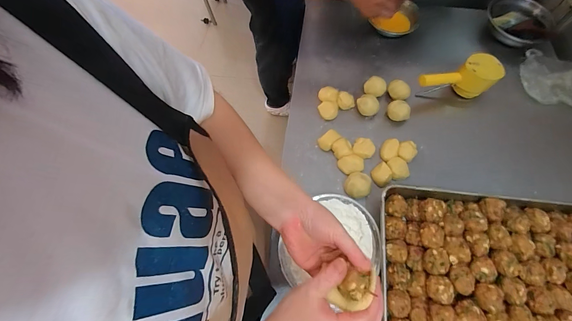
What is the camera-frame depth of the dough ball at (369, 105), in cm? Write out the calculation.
Opposite edges: (356, 105), (379, 105)
Physical size across the line of sight: about 6.0 cm
Size in the image = 379 - 356 = 23 px
Focal length: about 270 px
Distance = focal length * physical size / size in the image = 270 * 6.0 / 23 = 70.4 cm
